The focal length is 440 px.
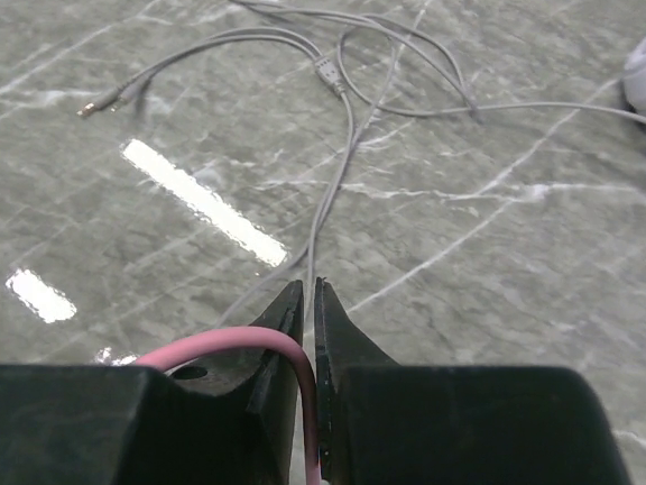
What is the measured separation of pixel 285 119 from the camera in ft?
1.123

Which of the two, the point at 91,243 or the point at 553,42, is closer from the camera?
the point at 91,243

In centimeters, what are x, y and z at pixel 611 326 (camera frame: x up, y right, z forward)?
(-6.2, 21.4, 32.4)

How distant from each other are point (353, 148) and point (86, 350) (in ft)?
0.784

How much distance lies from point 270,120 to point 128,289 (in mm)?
163

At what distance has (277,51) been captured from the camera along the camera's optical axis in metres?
0.354

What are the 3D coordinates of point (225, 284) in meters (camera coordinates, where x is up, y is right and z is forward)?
(-0.030, -0.069, 0.314)

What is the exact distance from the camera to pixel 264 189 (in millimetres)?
330

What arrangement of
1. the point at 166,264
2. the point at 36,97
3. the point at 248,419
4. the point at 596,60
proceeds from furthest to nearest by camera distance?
the point at 596,60, the point at 36,97, the point at 166,264, the point at 248,419

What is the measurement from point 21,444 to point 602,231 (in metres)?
0.389

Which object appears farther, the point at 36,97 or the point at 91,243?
the point at 36,97

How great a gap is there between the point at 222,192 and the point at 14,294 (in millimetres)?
160

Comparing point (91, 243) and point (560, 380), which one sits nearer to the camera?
point (560, 380)

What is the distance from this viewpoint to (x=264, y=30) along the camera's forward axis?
35.6 centimetres

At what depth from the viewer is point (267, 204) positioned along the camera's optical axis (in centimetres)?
32.7

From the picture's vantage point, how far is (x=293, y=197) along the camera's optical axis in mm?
330

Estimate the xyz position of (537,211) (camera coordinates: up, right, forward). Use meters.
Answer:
(0.024, 0.166, 0.338)

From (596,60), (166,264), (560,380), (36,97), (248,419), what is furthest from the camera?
(596,60)

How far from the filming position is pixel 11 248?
0.311 m

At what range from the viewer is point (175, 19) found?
1.164 feet

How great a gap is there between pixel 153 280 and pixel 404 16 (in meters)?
0.293

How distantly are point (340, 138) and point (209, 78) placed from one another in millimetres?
115

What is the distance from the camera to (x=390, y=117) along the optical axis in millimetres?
348
